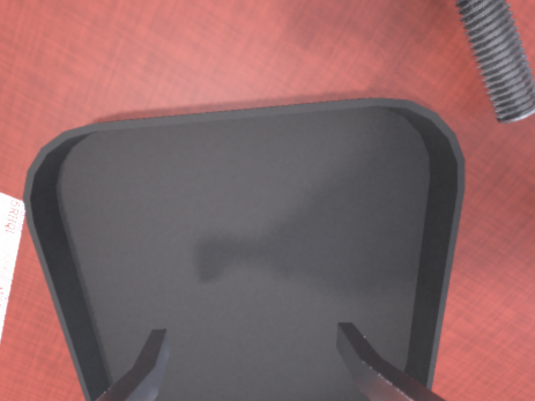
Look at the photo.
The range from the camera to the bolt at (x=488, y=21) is 16.3cm.
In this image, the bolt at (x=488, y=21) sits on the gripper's right.
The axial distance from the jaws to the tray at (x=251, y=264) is 6.8cm.
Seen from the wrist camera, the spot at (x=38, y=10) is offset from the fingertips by 11.0cm left.
